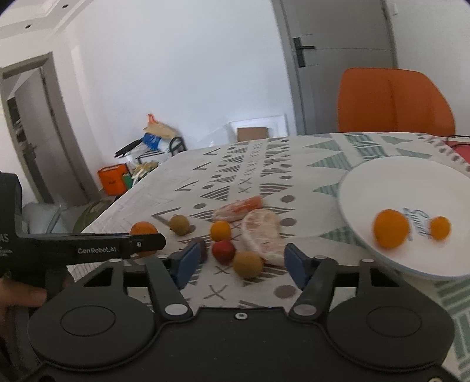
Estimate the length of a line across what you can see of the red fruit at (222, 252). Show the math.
Physical span: about 2.3 cm
Opposite edges: (214, 258), (234, 246)
Span in the image = sqrt((234 - 214)^2 + (258 - 246)^2) = 23 px
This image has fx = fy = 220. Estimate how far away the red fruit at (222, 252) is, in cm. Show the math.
Distance = focal length * physical span / span in the image = 220 * 2.3 / 23 = 22.0 cm
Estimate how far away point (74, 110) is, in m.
1.84
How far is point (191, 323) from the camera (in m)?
0.05
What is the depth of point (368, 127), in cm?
59.8
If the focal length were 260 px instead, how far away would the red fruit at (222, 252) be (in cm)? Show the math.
Distance = focal length * physical span / span in the image = 260 * 2.3 / 23 = 26.0 cm
